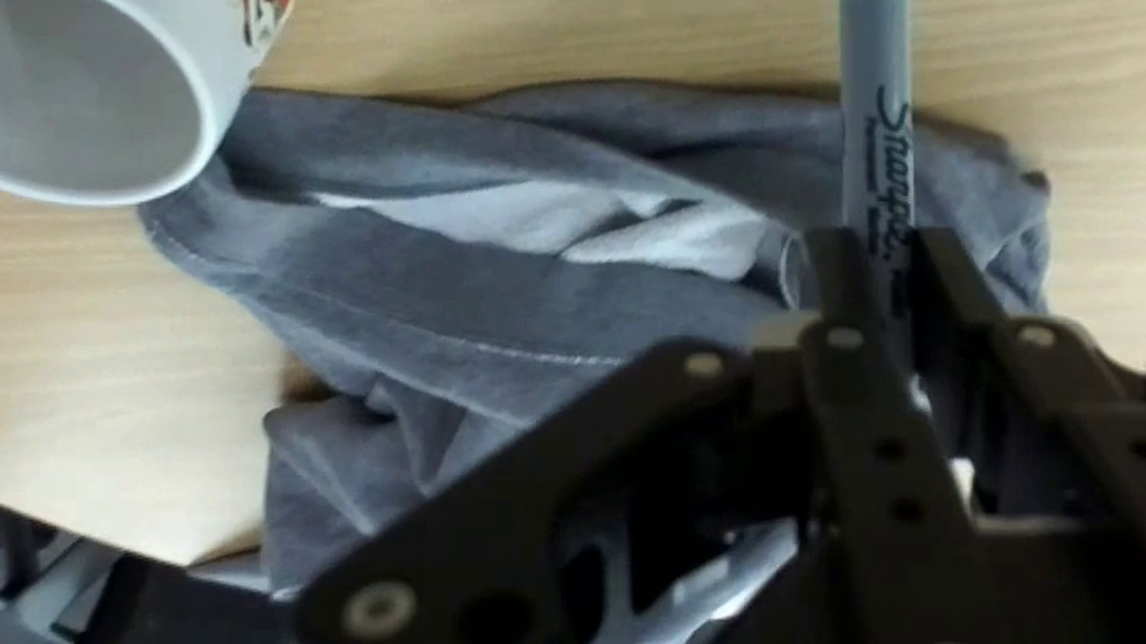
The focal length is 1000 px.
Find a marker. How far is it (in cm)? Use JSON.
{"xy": [881, 67], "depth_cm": 16.6}
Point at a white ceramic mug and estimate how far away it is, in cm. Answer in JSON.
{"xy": [96, 67], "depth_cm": 30.5}
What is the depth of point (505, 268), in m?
0.435
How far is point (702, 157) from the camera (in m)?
0.379
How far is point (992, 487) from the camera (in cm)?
13.0
